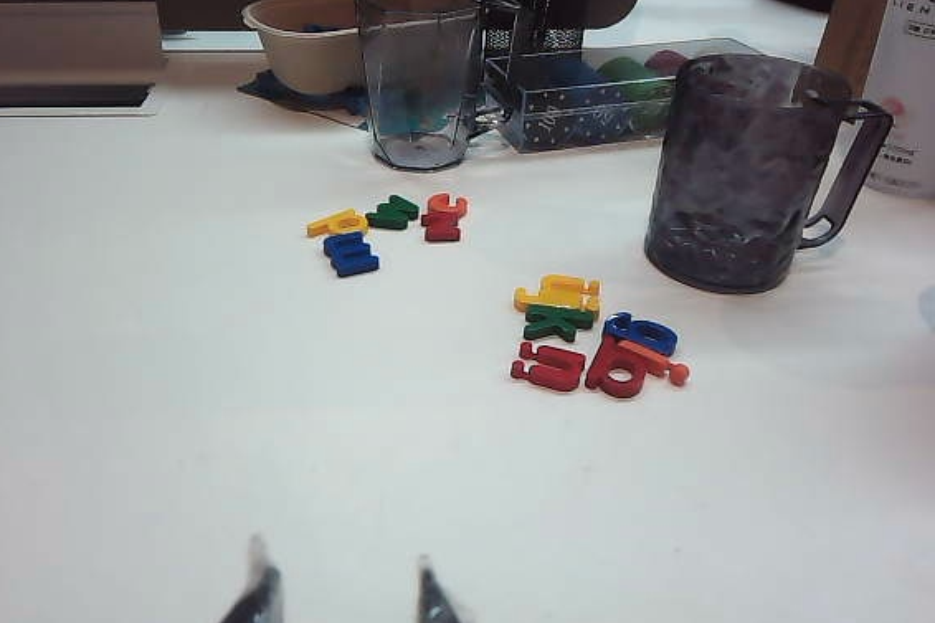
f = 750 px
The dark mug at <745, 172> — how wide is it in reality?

About 104 mm, judging by the image.

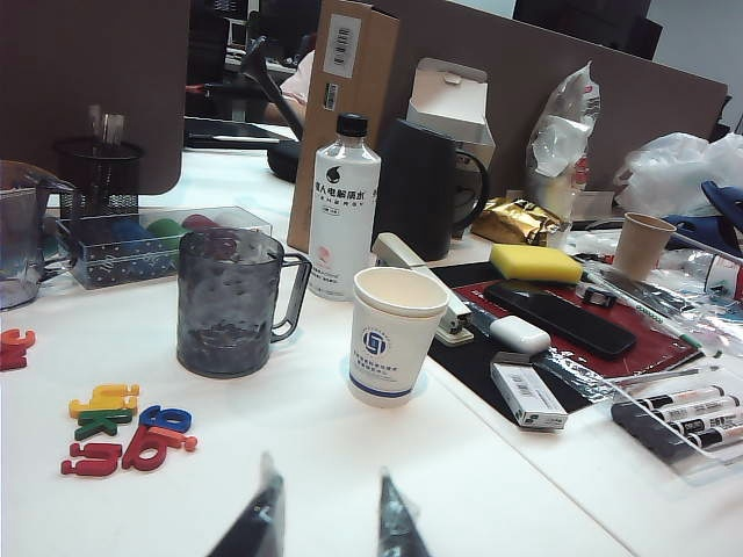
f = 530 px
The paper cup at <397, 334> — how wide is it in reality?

About 62 mm, judging by the image.

